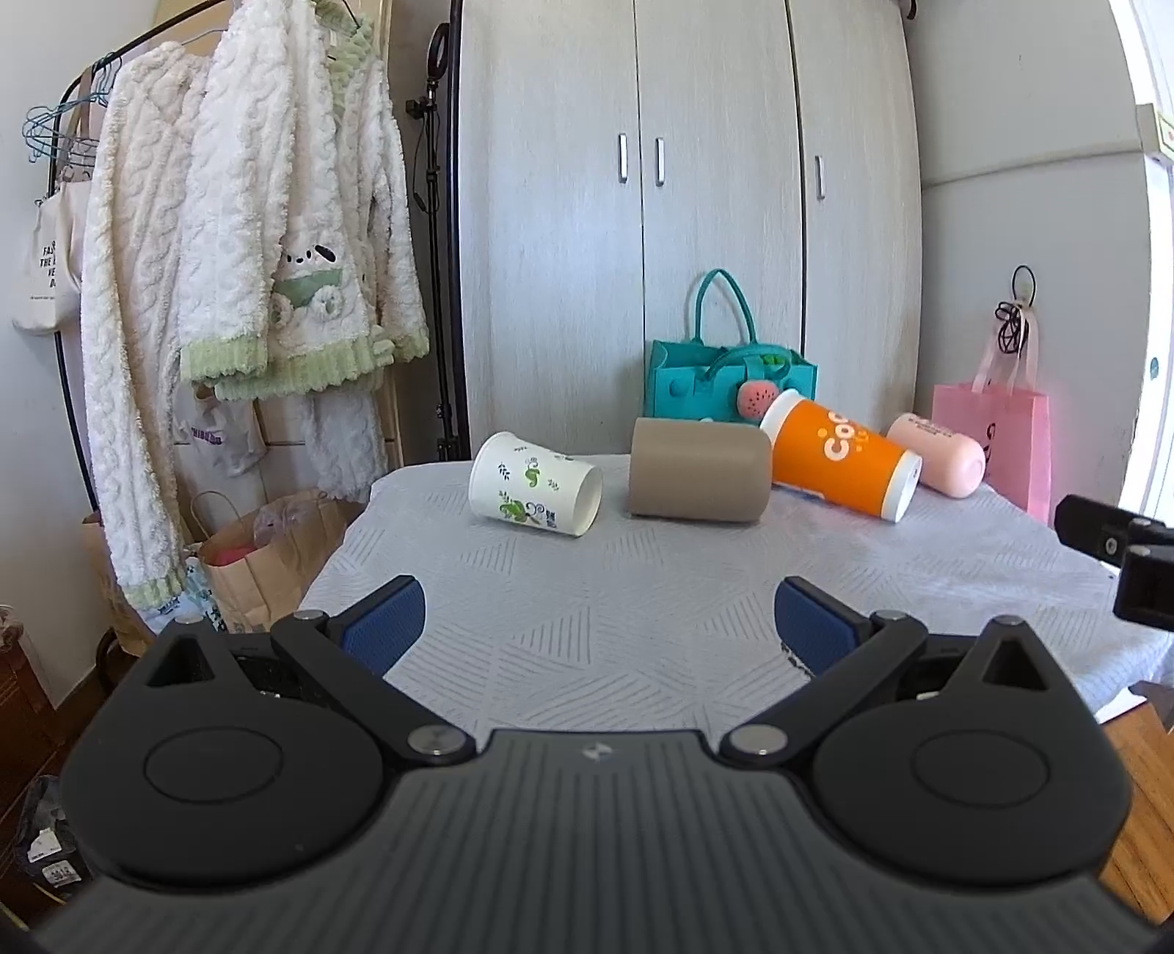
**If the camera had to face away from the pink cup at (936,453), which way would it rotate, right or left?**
left

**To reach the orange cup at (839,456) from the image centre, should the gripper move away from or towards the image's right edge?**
towards

